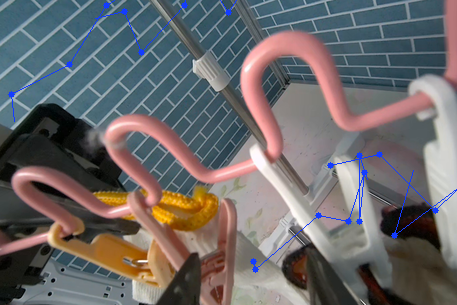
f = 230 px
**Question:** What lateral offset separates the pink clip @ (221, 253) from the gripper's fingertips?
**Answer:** 1.3 cm to the left

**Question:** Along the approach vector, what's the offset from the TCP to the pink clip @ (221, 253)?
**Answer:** 1.0 cm

